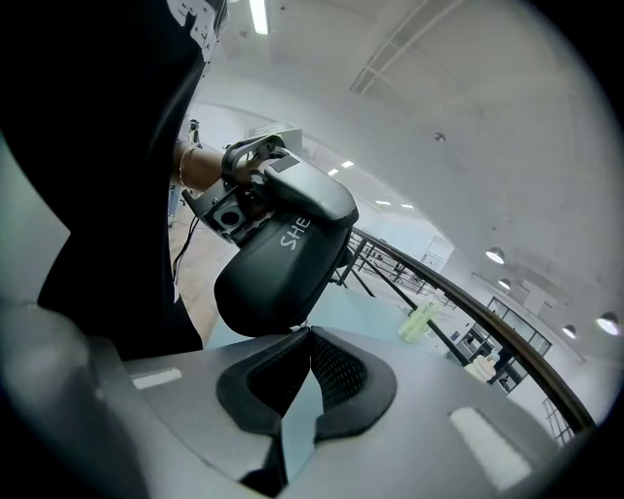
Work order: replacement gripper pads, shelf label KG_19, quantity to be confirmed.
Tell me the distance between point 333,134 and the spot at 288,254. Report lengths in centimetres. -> About 332 centimeters.
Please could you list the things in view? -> In view are a person's arm, a handheld gripper device, dark gripper fingers, a pale surface, a dark railing and ceiling lights.
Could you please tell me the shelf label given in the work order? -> KG_19
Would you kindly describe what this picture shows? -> A fisheye view from a gripper shows a person in dark clothing with a hand in a similar handheld device, above a pale surface in a bright room with railings and ceiling lights.
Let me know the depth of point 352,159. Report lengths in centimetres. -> About 267 centimeters.
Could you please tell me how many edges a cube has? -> Twelve edges
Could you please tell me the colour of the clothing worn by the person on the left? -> The person's clothing is black.
